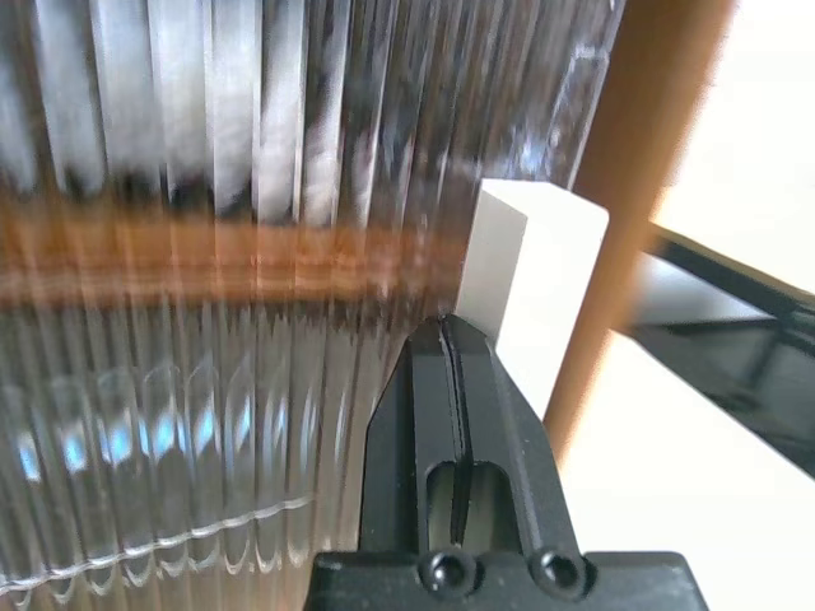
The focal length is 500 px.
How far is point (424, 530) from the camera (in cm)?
7.3
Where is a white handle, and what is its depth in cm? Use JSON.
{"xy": [529, 287], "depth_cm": 9.5}
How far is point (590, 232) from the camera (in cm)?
9.5
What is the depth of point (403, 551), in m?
0.070
